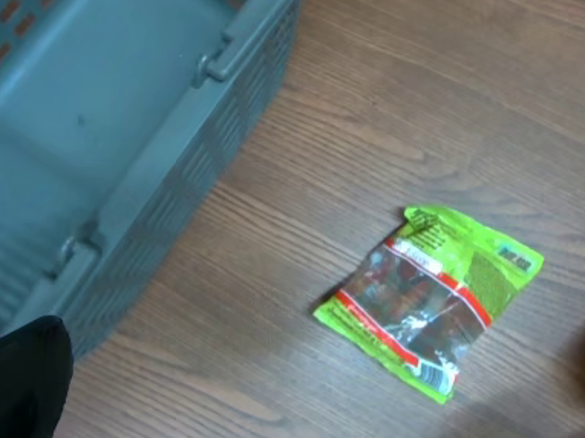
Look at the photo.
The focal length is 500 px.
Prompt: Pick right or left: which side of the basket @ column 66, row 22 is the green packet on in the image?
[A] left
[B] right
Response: [B]

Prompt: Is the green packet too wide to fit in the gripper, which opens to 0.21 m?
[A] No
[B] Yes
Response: [A]

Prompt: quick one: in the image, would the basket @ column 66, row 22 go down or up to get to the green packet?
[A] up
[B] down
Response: [B]

